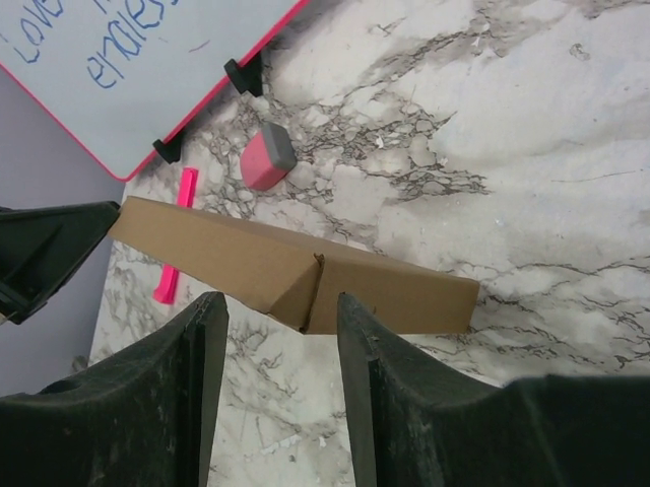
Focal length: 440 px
Camera-to-slim pink stick at x=186, y=189 range? Roughly is fine. -> 494 millimeters.
What's the depth of pixel x=50, y=467 in this frame? Roughly is fine. -> 48 millimeters.
What's the camera's distance to pixel x=140, y=86? Roughly is fine. -> 465 millimeters.
